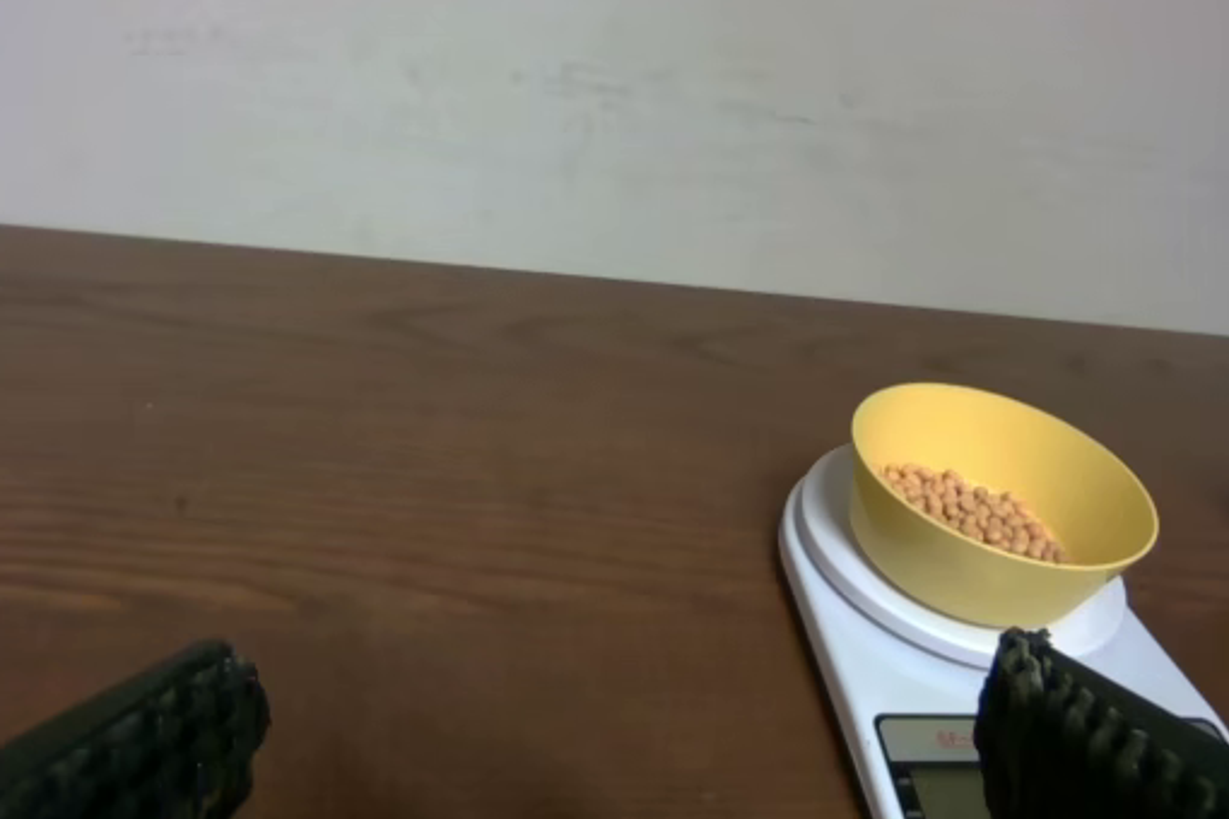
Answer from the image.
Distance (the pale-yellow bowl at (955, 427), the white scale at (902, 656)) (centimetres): 12.0
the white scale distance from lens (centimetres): 29.7
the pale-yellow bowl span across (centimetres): 11.0
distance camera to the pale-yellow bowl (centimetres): 36.5
